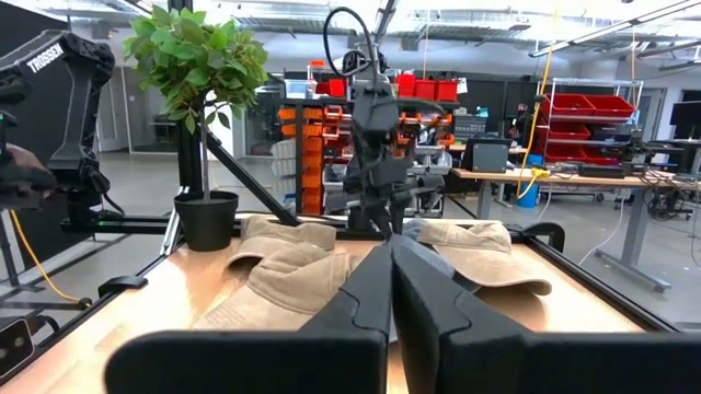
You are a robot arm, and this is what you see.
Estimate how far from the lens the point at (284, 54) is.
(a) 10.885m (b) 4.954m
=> (b)
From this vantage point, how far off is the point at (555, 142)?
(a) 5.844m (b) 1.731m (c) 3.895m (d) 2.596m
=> (c)
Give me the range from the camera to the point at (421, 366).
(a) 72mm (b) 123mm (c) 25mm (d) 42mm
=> (a)
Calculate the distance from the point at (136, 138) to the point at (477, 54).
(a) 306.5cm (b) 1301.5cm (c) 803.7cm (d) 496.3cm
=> (d)
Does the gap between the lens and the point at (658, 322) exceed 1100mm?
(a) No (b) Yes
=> (a)
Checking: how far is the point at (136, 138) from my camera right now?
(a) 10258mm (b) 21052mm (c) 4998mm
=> (c)
